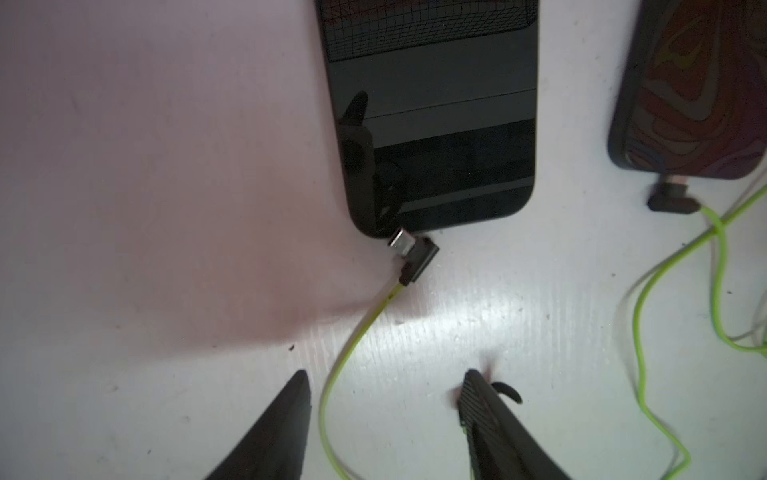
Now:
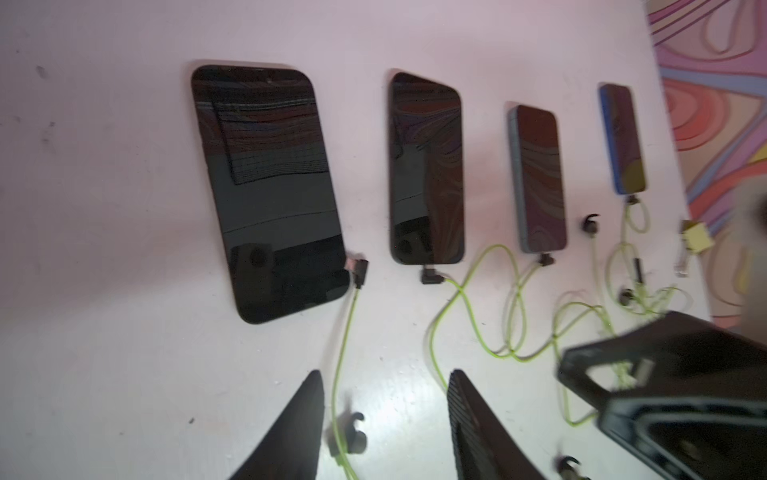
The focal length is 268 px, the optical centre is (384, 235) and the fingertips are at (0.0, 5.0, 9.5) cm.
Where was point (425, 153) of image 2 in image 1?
out of view
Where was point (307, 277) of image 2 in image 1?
[457, 175]
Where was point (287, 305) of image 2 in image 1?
[426, 217]
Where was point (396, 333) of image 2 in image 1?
[581, 282]
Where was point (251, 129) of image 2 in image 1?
out of view
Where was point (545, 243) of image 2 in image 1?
out of view
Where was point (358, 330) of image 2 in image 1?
[518, 269]
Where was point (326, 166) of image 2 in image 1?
out of view
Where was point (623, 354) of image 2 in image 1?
out of view
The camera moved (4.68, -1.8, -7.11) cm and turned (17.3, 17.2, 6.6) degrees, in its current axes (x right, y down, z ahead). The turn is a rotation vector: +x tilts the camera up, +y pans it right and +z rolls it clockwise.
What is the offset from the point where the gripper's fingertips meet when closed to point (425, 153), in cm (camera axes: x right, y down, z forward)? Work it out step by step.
Match in image 1: out of view, so can't triangulate
Estimated depth ≈ 22.7 cm
Right of the camera ≈ 3.5 cm
Down from the camera ≈ -6.6 cm
Offset = (right, down, depth) - fingertips = (3.5, -6.6, 22.7) - (0.0, 5.0, 9.5) = (3.5, -11.6, 13.2) cm
Between the fingers? no
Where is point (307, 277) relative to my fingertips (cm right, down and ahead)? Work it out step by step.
Match in image 1: (457, 175)
Lens distortion: small
Without the rotation = (457, 175) rotated by (-17.3, -17.2, -6.6) degrees = (371, 255)
Parallax in x = 371 - 307 = 64 px
Pixels from centre = 371 - 384 = -13 px
Depth = (focal length * move right - pixels from centre * move ahead) / parallax = (268 * 4.68 - (-13) * (-7.11)) / 64 = (1254.24 - 92.43) / 64 = 1161.81 / 64 = 18.2 cm
Right of the camera ≈ -5.2 cm
Down from the camera ≈ 2.6 cm
Offset = (right, down, depth) - fingertips = (-5.2, 2.6, 18.2) - (0.0, 5.0, 9.5) = (-5.2, -2.4, 8.7) cm
Between the fingers? no
